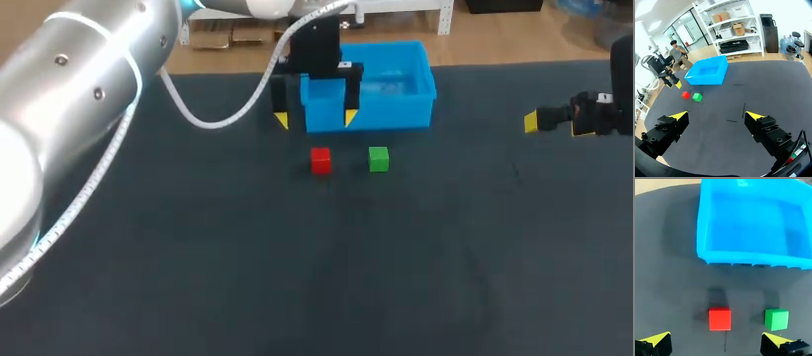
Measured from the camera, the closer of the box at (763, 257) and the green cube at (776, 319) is the box.
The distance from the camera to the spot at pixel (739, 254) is 13.2 centimeters.
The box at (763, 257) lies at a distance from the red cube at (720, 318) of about 9.9 centimeters.
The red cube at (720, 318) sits 16.1 centimeters from the camera.
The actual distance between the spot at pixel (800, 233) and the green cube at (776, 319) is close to 17.7 centimeters.
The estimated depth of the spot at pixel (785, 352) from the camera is 5.5 centimeters.
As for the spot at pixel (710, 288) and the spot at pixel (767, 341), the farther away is the spot at pixel (710, 288).
